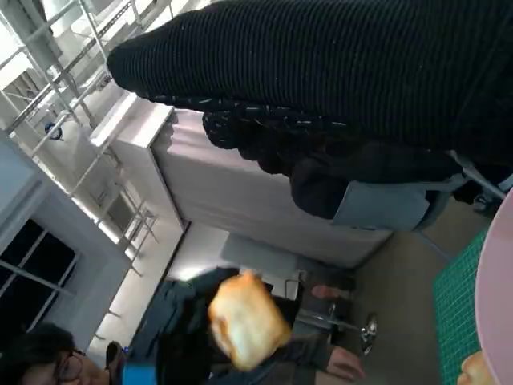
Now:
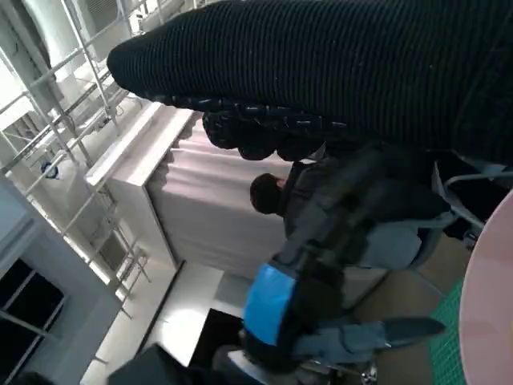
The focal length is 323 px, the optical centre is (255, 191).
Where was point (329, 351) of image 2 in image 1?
moved
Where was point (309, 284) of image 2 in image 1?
moved
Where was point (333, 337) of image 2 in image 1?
moved
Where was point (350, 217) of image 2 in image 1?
moved
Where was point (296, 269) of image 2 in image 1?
moved
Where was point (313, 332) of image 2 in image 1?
moved
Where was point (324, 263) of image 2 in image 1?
moved
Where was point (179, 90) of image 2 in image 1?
on the gripper
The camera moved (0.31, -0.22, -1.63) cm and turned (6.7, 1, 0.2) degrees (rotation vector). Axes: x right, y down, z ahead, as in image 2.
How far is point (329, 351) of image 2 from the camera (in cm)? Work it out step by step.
Match in image 1: it moved, so can't triangulate
Estimated depth ~ 19.0 cm
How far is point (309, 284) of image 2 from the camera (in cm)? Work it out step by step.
Match in image 1: it moved, so can't triangulate
Estimated depth ~ 19.6 cm
